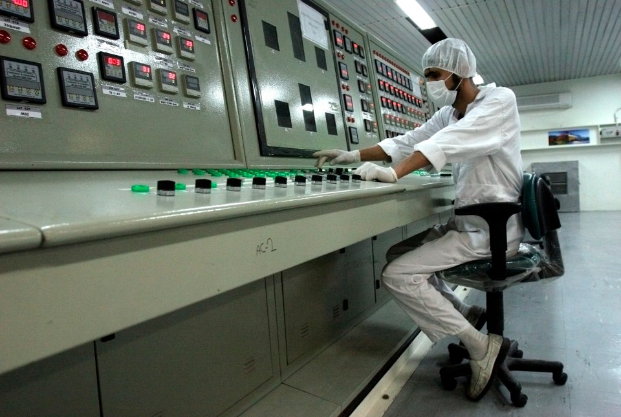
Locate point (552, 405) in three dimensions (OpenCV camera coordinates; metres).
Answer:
(0.90, 0.73, 1.44)

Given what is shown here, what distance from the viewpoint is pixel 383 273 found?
1.57 metres

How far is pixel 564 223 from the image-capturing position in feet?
21.1

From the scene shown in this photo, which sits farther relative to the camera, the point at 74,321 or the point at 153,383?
the point at 153,383

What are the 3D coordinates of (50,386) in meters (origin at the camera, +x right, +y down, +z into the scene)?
(-0.59, 0.40, 0.88)

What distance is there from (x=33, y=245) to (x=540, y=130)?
367 inches

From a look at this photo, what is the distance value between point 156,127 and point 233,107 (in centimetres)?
33

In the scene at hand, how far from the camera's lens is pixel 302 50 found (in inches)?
72.1

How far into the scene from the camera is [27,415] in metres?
0.85

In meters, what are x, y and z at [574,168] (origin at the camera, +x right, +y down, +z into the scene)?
(5.19, -0.78, 7.64)

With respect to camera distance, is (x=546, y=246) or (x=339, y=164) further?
(x=339, y=164)

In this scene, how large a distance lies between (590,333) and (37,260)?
8.14 ft

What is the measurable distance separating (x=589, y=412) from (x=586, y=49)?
641cm

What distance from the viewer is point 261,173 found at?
1.27 meters

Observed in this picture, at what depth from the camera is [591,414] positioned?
1365 millimetres

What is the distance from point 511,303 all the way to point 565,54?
5430 mm

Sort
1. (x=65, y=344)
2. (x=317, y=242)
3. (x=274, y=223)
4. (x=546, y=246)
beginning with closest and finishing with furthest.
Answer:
(x=65, y=344) < (x=274, y=223) < (x=317, y=242) < (x=546, y=246)

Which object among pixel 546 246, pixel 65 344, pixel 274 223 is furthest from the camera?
pixel 546 246

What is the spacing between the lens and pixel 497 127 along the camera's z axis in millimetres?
1539

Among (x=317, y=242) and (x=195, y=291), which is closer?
(x=195, y=291)

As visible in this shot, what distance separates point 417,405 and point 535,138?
27.0ft

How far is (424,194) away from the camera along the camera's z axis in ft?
5.41

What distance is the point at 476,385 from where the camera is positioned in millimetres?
1499
